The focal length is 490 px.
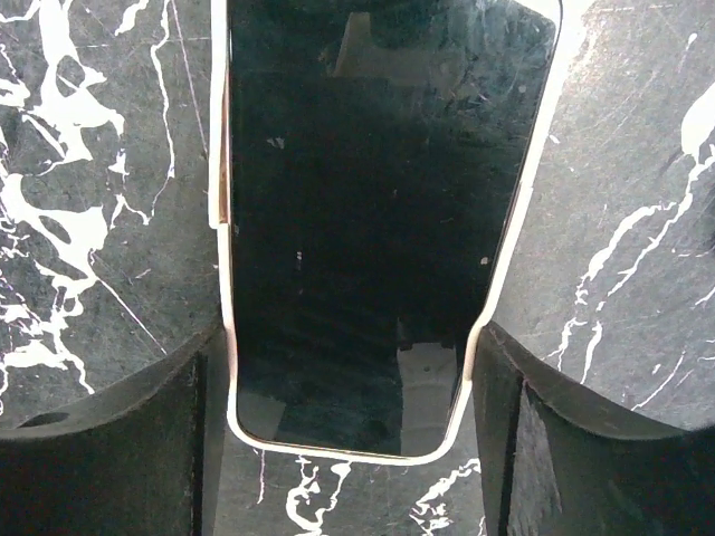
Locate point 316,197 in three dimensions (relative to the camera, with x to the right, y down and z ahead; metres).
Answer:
(-0.010, -0.018, 0.123)

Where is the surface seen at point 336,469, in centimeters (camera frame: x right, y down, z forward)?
(-0.8, 7.7, 18.5)

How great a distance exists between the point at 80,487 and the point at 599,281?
0.137 metres

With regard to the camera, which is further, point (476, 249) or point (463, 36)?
point (476, 249)

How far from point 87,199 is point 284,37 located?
0.070 metres

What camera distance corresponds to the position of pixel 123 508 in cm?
7.2

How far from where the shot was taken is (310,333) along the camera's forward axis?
0.140 meters

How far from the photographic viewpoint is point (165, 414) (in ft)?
0.282

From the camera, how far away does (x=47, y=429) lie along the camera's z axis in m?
0.066

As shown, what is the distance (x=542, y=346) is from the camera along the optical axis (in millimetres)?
155

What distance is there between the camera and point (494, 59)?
0.353 ft

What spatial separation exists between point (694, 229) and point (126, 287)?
16.7cm

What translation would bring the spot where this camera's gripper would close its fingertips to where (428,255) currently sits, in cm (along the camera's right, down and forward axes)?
(1.8, -2.3, -2.2)

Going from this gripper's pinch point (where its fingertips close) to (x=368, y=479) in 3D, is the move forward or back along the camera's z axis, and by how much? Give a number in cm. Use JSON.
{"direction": "forward", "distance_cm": 3.9}

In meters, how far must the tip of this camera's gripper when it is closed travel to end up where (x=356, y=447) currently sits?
0.038

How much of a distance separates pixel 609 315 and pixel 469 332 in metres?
0.049

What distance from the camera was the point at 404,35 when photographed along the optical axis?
0.107 meters

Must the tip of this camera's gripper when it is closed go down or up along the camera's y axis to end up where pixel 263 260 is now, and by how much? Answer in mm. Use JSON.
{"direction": "up", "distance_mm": 21}

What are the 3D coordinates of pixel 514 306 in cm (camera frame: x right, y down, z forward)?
(4.9, 1.2, 14.8)

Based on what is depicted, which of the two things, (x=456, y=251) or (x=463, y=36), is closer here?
(x=463, y=36)

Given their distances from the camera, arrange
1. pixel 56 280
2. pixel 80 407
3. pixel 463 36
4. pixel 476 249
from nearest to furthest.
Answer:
pixel 80 407 < pixel 463 36 < pixel 476 249 < pixel 56 280

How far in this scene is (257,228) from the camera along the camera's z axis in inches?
5.02

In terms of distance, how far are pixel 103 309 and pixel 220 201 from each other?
5.8 cm

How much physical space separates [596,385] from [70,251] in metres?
0.172

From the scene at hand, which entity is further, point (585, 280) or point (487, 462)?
point (585, 280)

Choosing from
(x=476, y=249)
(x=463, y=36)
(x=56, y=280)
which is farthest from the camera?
(x=56, y=280)

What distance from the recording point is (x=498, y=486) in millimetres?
102
